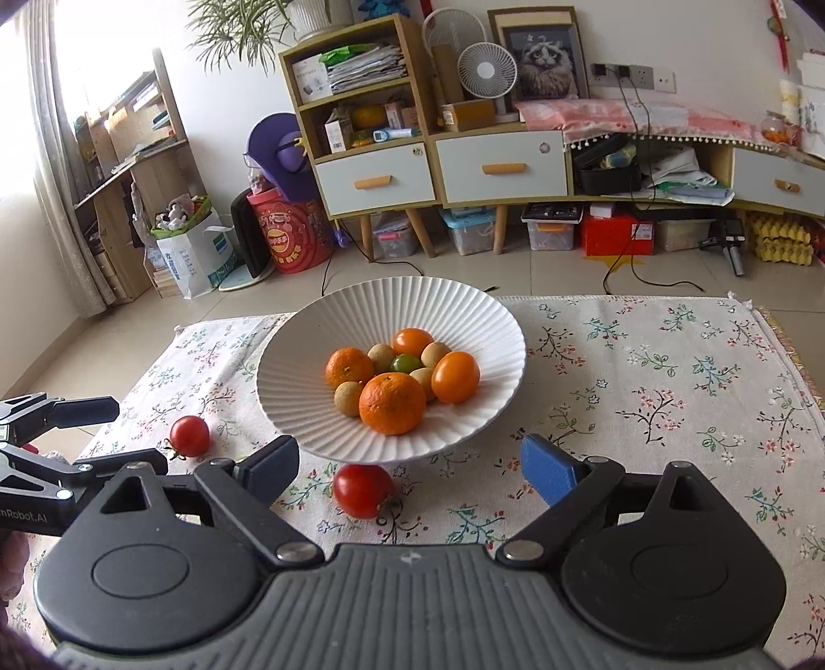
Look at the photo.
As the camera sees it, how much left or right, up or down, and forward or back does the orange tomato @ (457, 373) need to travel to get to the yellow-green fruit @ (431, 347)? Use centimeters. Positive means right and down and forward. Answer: [-1.5, -1.7, 4.0]
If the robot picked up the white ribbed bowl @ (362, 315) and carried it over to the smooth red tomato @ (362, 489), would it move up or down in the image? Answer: down
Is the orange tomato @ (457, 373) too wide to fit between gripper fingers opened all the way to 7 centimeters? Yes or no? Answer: no
